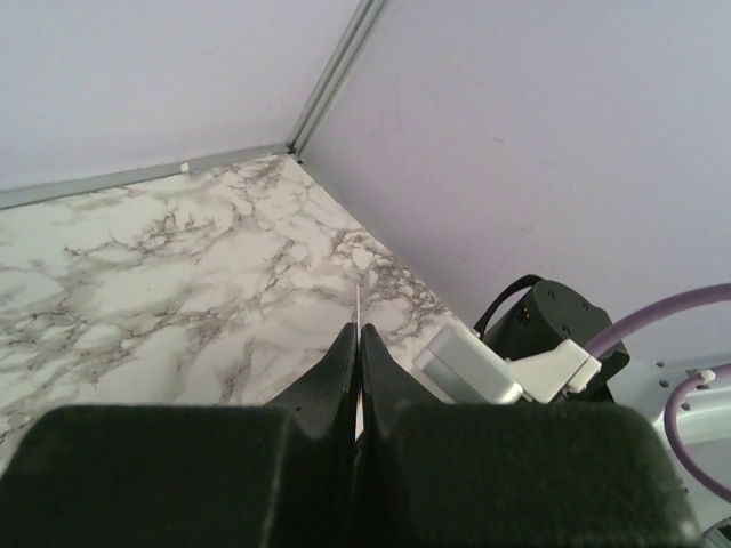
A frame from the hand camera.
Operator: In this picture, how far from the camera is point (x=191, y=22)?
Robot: approx. 54.1 cm
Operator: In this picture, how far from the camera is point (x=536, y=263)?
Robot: approx. 79.6 cm
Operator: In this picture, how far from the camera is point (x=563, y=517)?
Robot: approx. 2.9 cm
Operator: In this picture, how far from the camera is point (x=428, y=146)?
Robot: approx. 81.4 cm
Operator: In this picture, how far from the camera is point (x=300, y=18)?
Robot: approx. 68.2 cm
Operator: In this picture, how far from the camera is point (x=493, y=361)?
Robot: approx. 18.3 cm
